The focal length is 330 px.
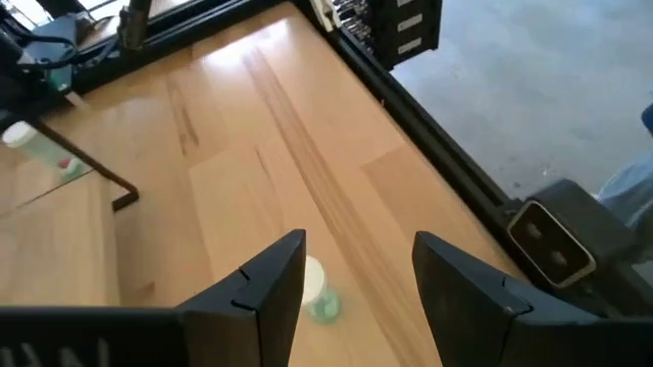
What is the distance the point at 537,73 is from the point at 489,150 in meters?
0.452

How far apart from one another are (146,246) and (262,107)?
0.556 feet

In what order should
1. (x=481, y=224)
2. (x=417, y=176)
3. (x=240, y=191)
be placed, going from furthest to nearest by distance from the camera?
(x=240, y=191) → (x=417, y=176) → (x=481, y=224)

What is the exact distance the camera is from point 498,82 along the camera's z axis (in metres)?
1.364

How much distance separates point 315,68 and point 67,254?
27.6cm

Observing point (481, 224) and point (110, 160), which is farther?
point (110, 160)

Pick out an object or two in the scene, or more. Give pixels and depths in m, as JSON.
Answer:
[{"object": "greenish bottle", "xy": [318, 291], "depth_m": 0.169}]

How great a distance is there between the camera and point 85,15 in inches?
19.47

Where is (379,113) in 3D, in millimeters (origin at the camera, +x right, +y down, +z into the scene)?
(46, -67, 305)

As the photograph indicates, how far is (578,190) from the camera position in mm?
172

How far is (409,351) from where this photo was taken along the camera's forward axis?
0.199 m

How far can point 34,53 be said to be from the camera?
0.433 metres

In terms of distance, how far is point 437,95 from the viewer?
1395 millimetres

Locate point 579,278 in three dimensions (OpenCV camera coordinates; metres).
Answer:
(0.129, 0.048, 0.169)

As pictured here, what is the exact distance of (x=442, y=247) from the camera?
87 mm

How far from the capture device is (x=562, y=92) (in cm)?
127.2

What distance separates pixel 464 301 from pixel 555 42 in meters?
1.779

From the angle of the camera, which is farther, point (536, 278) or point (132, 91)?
point (132, 91)
